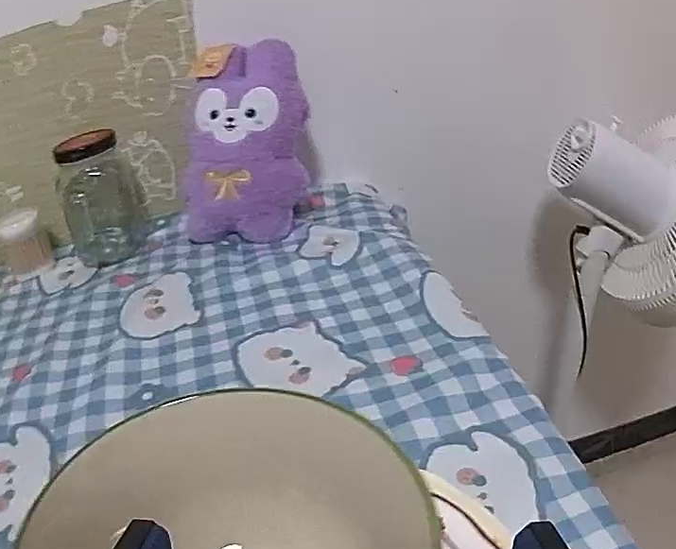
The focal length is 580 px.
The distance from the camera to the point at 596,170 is 0.605 m.
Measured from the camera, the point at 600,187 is 0.615 m away.
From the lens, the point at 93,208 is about 0.573 m away.
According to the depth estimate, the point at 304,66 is 0.667 m from the camera.
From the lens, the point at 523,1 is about 0.684 m away.
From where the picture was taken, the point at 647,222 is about 0.634 m away.
